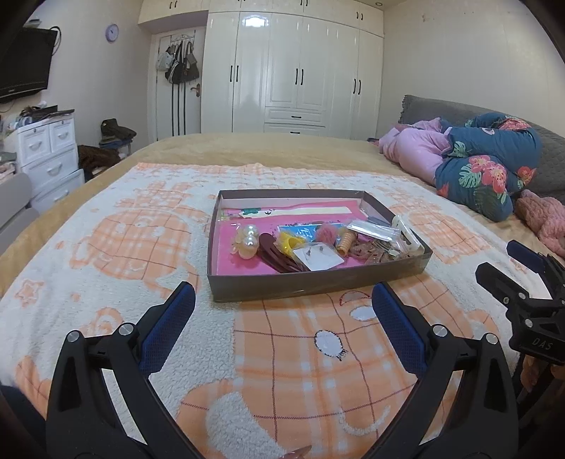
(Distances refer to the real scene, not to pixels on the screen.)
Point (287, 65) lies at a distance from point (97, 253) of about 9.1 feet.
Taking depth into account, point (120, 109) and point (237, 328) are 9.5 feet apart.
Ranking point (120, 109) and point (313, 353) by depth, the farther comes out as point (120, 109).
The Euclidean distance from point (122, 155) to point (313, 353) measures 6.9 feet.
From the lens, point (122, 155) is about 4.9 feet away.
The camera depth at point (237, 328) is 0.6 feet.
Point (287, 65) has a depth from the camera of 7.0 feet.
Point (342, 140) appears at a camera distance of 5.5 feet.
